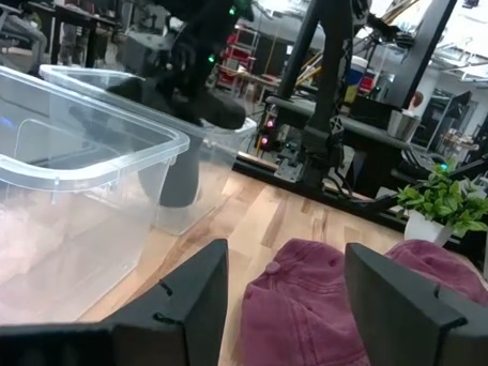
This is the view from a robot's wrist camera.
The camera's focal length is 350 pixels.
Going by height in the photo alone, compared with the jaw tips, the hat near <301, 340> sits lower.
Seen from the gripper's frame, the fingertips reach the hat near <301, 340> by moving 1.0 inches to the right, 6.5 inches down and 5.6 inches forward.
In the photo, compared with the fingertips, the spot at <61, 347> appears lower.
